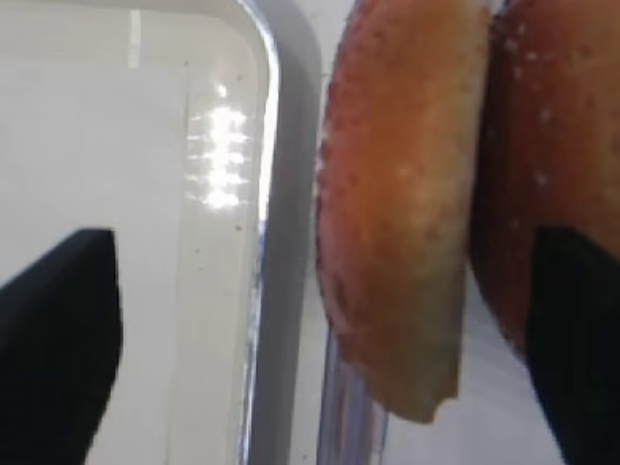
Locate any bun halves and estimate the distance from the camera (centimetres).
<614, 127>, 12.2 centimeters
